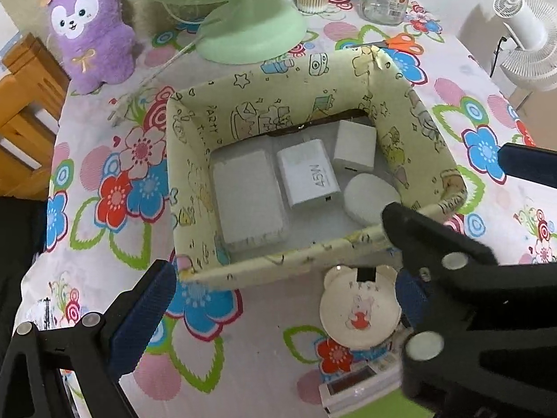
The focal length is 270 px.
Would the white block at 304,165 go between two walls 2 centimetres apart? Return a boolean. false
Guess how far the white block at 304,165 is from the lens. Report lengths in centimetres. 24.2 centimetres
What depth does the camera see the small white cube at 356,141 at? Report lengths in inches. 9.9 inches
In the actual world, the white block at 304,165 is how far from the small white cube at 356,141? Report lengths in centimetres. 5.7 centimetres
